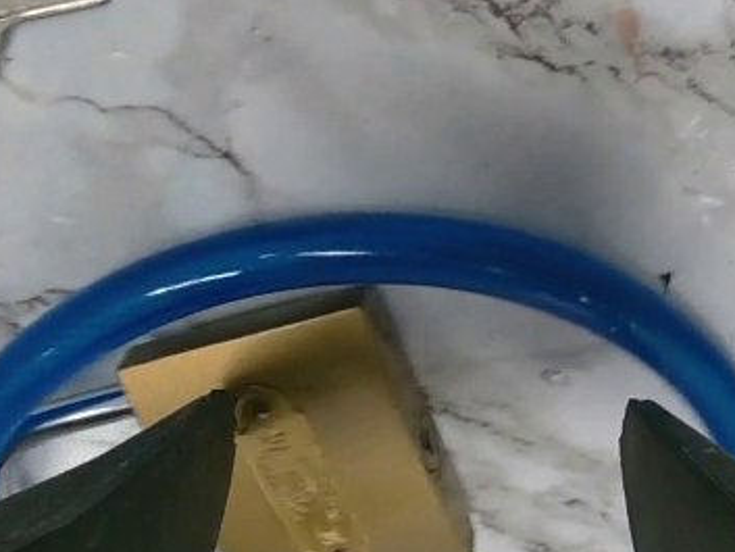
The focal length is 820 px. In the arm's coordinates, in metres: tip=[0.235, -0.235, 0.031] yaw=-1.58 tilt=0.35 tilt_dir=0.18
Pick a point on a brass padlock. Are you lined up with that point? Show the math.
Brass padlock: pixel (344, 496)
Spot straight below the gripper: (438, 366)
Offset right in the image ≈ -0.017 m
Offset up in the image ≈ -0.020 m
Image right, in the arm's axes = (cos(yaw), sin(yaw)) = (cos(-1.58), sin(-1.58)) = (-0.009, -1.000)
Image up, in the arm's axes = (-sin(yaw), cos(yaw)) = (1.000, -0.009)
Move = offset right * image right + offset up * image up = -0.017 * (-0.009, -1.000) + (-0.020) * (1.000, -0.009) = (-0.020, 0.017) m
Goal = tip + move = (0.235, -0.235) + (-0.020, 0.017) = (0.215, -0.218) m
Distance to move = sqrt((-0.020)^2 + 0.017^2) = 0.026 m
Lined up (within 0.02 m)? 0.026 >= 0.02, so no
